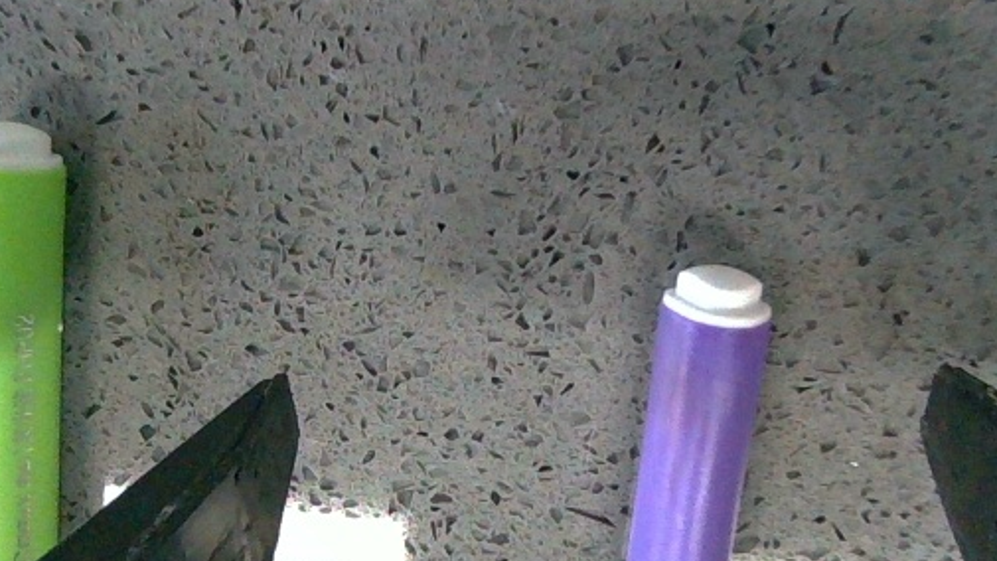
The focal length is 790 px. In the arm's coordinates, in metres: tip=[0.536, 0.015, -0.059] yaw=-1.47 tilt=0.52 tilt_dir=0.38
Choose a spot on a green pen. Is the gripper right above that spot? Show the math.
Green pen: pixel (4, 384)
Where the gripper would land: (603, 373)
Offset right in the picture: about -0.096 m
Offset up in the picture: about -0.006 m
Picture right, in the arm's axes = (cos(yaw), sin(yaw)) = (cos(-1.47), sin(-1.47)) = (0.101, -0.995)
Picture up, in the arm's axes = (-sin(yaw), cos(yaw)) = (0.995, 0.101)
Move = offset right * picture right + offset up * picture up = -0.096 * (0.101, -0.995) + (-0.006) * (0.995, 0.101) = (-0.016, 0.095) m
Target = tip + move = (0.536, 0.015) + (-0.016, 0.095) = (0.520, 0.110) m
Distance to move = sqrt((-0.016)^2 + 0.095^2) = 0.096 m
Lined up (within 0.02 m)? 0.096 >= 0.02, so no
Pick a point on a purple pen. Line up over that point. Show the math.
Purple pen: pixel (691, 504)
Where the gripper would land: (603, 373)
Offset right in the picture: about 0.013 m
Offset up in the picture: about -0.017 m
Picture right, in the arm's axes = (cos(yaw), sin(yaw)) = (cos(-1.47), sin(-1.47)) = (0.101, -0.995)
Picture up, in the arm's axes = (-sin(yaw), cos(yaw)) = (0.995, 0.101)
Move = offset right * picture right + offset up * picture up = 0.013 * (0.101, -0.995) + (-0.017) * (0.995, 0.101) = (-0.016, -0.015) m
Target = tip + move = (0.536, 0.015) + (-0.016, -0.015) = (0.520, 0.000) m
Distance to move = sqrt((-0.016)^2 + (-0.015)^2) = 0.022 m
Lined up before moving (within 0.02 m)? 0.022 >= 0.02, so no
